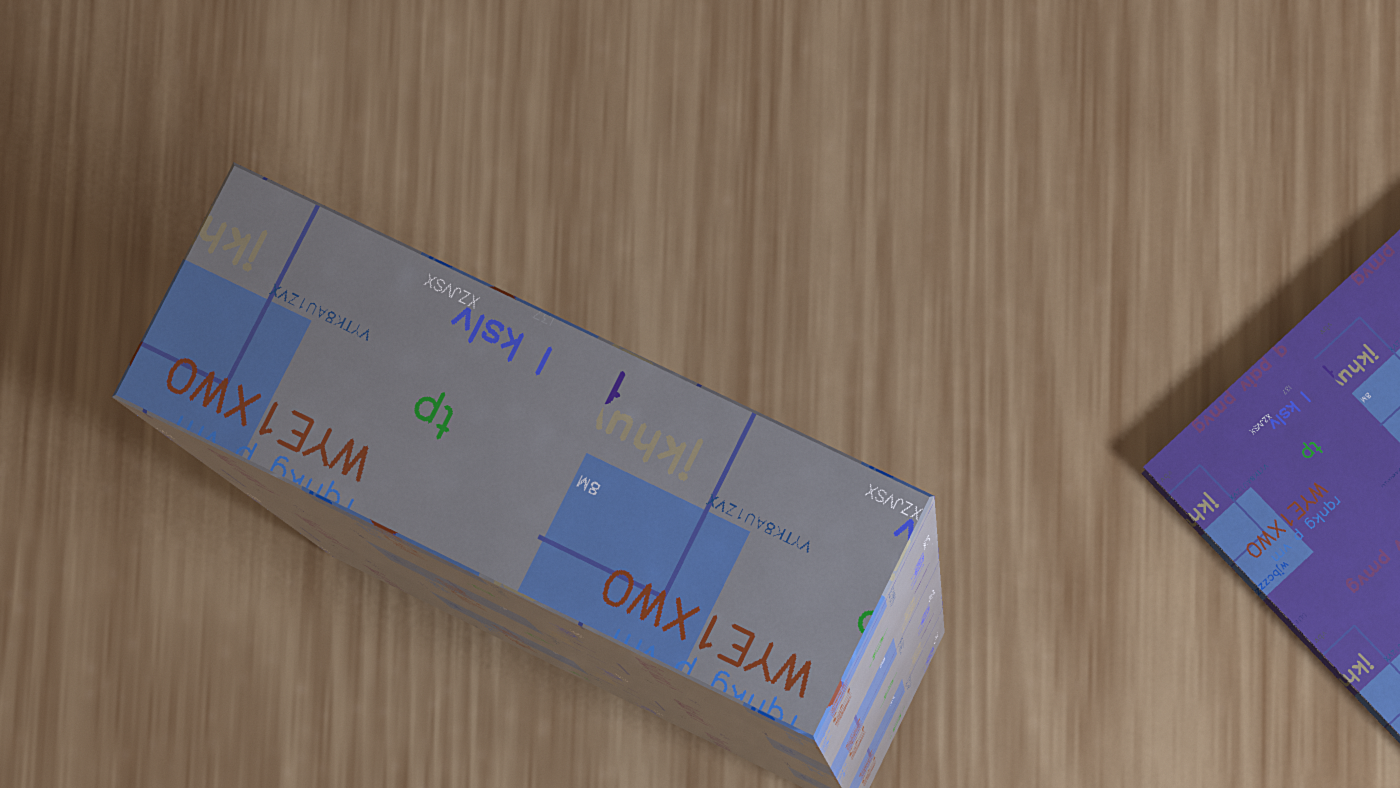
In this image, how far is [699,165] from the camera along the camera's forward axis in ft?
3.809

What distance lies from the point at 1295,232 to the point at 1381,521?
0.096 m

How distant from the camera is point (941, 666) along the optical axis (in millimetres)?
1129

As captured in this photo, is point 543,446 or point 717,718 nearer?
point 543,446

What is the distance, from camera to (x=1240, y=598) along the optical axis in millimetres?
1126

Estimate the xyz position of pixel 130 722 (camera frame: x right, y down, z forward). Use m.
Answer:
(-0.176, 0.102, 1.145)

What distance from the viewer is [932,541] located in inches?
35.32

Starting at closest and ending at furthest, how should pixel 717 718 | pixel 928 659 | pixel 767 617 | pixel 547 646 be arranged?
pixel 767 617, pixel 717 718, pixel 547 646, pixel 928 659

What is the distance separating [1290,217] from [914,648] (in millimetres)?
214

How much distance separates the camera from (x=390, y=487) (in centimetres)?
84.4

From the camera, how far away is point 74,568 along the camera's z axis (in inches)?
45.43

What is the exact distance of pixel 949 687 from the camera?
112.8 centimetres

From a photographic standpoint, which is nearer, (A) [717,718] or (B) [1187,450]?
(A) [717,718]

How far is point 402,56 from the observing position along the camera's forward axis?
3.851 ft

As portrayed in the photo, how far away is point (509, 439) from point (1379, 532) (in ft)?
1.203

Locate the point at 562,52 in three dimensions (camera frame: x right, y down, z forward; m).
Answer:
(-0.044, -0.108, 1.170)

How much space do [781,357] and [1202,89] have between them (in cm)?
15.6
